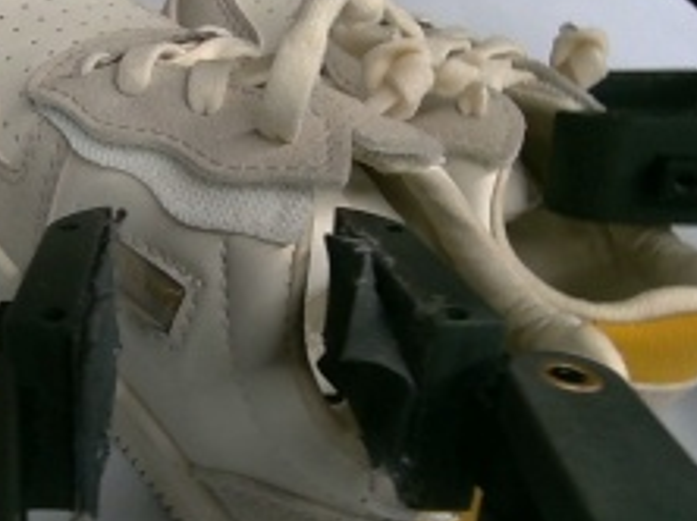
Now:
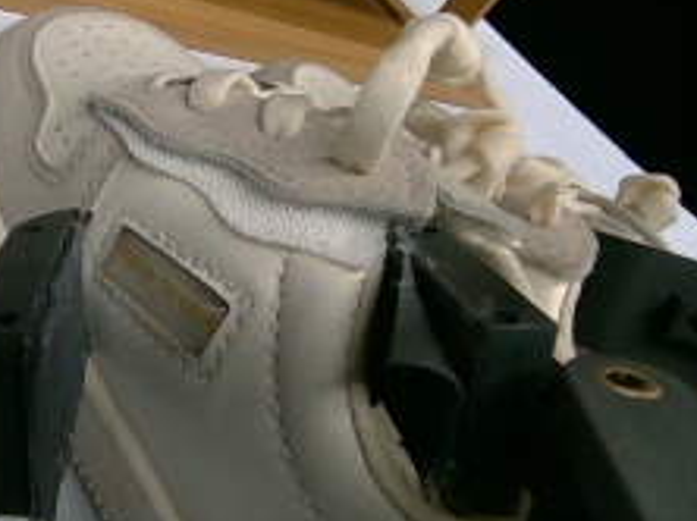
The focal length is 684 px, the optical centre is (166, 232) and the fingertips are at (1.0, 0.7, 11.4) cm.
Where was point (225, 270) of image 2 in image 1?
[176, 256]
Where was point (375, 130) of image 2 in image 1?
[287, 109]
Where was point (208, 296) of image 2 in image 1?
[165, 280]
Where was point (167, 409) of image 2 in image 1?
[154, 376]
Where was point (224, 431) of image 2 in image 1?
[198, 391]
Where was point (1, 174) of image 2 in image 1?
out of view
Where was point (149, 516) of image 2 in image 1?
[156, 451]
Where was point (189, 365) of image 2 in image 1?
[162, 340]
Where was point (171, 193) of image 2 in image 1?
[117, 185]
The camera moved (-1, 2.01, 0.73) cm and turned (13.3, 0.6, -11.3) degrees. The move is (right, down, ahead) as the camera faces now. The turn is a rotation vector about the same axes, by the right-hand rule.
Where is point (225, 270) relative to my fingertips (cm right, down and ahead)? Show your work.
Same point in image 1: (176, 256)
Lens distortion: small
Without the rotation = (176, 256) rotated by (-13.3, -0.6, 11.3) degrees = (148, 419)
Parallax in y = 419 - 270 = 149 px
Pixels from centre = 419 - 232 = 187 px
Depth = (focal length * move down - pixels from centre * move ahead) / parallax = (684 * 2.01 - 187 * 0.73) / 149 = (1374.84 - 136.51) / 149 = 1238.33 / 149 = 8.3 cm
Right of the camera = (x - centre x) * depth / focal length = (225 - 166) * 8.3 / 684 = 0.7 cm
Down from the camera = (y - centre y) * depth / focal length = (270 - 232) * 8.3 / 684 = 0.5 cm
From the fingertips = (right, down, depth) - fingertips = (0.7, 0.5, 8.3) - (1.0, 0.7, 11.4) = (-0.3, -0.2, -3.1) cm
If I closed now, would that point be between the fingertips? maybe
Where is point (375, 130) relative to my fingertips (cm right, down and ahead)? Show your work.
Same point in image 1: (287, 109)
Lens distortion: small
Without the rotation = (287, 109) rotated by (-13.3, -0.6, 11.3) degrees = (284, 293)
Parallax in y = 293 - 130 = 163 px
Pixels from centre = 293 - 232 = 61 px
Depth = (focal length * move down - pixels from centre * move ahead) / parallax = (684 * 2.01 - 61 * 0.73) / 163 = (1374.84 - 44.53) / 163 = 1330.31 / 163 = 8.2 cm
Right of the camera = (x - centre x) * depth / focal length = (375 - 166) * 8.2 / 684 = 2.5 cm
Down from the camera = (y - centre y) * depth / focal length = (130 - 232) * 8.2 / 684 = -1.2 cm
From the fingertips = (right, down, depth) - fingertips = (2.5, -1.2, 8.2) - (1.0, 0.7, 11.4) = (1.5, -1.9, -3.2) cm
If I closed now, would that point be between the fingertips? no
